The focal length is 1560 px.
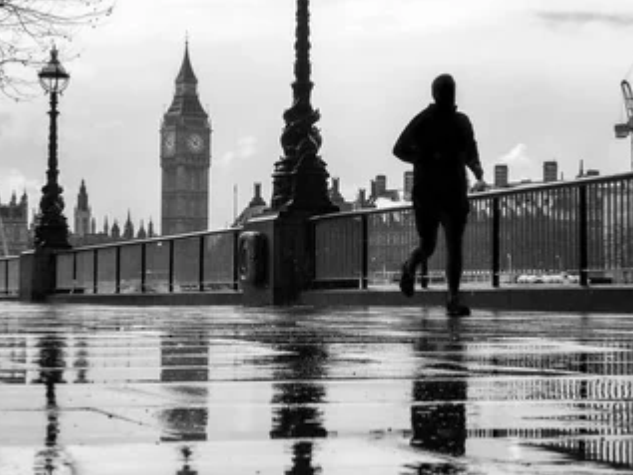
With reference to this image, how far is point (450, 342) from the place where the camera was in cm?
837

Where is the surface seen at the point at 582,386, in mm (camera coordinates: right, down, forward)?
(825, 463, 4890)

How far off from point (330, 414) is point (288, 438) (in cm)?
62

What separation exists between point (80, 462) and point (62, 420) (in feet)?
2.98

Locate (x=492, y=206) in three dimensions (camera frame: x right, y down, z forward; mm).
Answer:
(2218, -390, 19857)

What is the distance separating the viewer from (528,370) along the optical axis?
5771mm

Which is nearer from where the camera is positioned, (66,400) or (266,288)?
(66,400)

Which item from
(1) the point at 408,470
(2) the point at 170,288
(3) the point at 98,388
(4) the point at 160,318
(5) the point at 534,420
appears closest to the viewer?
(1) the point at 408,470

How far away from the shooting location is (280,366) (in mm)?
6047

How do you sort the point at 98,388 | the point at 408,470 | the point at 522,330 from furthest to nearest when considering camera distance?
the point at 522,330 > the point at 98,388 > the point at 408,470

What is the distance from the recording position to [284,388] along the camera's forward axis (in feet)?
15.8

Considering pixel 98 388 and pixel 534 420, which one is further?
pixel 98 388

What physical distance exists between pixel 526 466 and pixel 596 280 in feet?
51.5

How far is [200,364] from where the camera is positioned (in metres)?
6.17

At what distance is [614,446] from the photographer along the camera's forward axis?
3153 millimetres

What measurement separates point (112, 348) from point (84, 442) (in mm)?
4568

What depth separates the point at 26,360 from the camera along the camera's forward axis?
652 centimetres

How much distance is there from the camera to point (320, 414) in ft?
12.7

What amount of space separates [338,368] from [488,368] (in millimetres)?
562

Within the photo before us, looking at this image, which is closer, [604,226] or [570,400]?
[570,400]

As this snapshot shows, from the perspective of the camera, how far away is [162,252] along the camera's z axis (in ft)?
100

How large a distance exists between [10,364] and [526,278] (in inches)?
530

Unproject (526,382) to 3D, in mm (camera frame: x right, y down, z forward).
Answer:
(680, 470, 5094)
